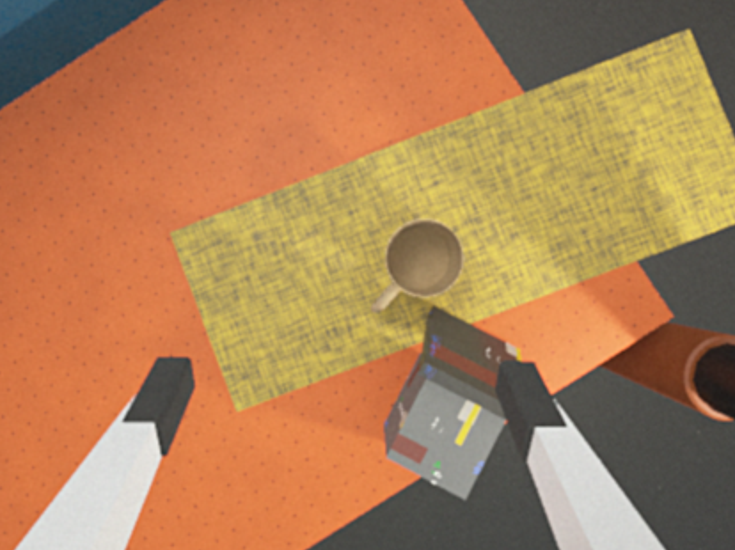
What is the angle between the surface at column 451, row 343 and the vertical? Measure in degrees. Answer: 24
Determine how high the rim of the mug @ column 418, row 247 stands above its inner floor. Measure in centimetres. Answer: 6.1
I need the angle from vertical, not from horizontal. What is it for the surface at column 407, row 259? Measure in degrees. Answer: 90
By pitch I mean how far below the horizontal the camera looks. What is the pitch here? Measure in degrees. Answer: 88
